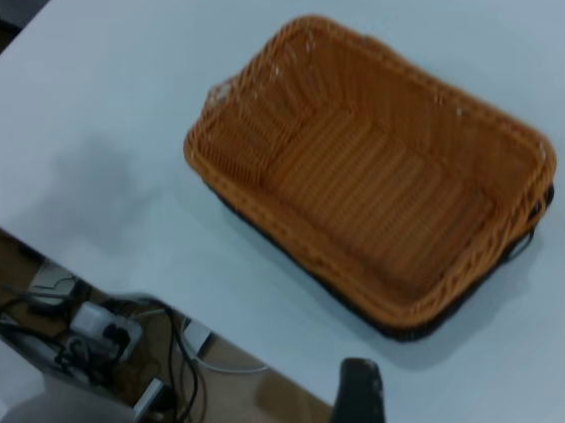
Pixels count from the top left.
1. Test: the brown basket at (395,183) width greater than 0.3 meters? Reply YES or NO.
NO
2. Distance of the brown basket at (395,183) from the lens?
about 0.592 meters
